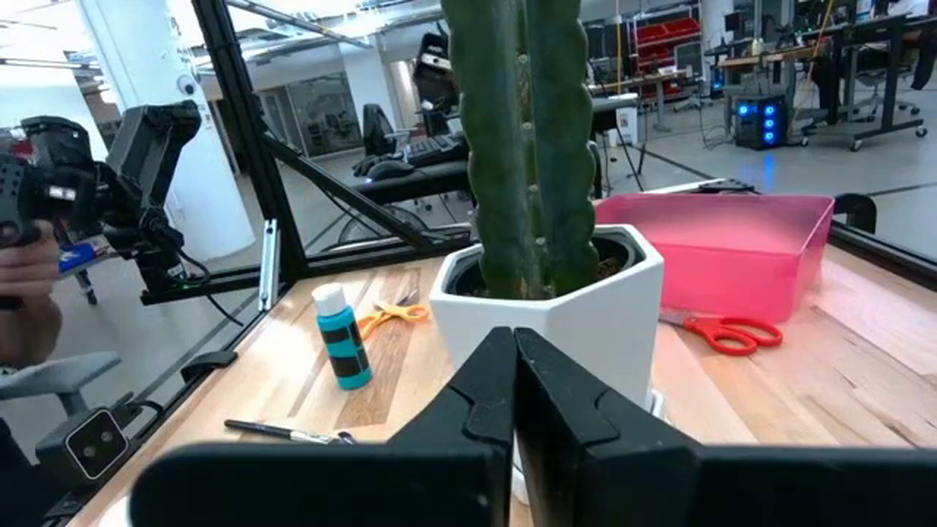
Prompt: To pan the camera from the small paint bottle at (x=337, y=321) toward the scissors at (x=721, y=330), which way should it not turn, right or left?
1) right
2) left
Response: 2

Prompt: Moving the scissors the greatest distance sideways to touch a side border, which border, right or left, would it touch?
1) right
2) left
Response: 2

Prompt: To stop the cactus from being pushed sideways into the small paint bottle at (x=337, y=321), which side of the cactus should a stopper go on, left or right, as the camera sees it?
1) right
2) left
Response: 2

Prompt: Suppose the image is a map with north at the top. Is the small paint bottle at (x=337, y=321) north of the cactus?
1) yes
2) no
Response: 2

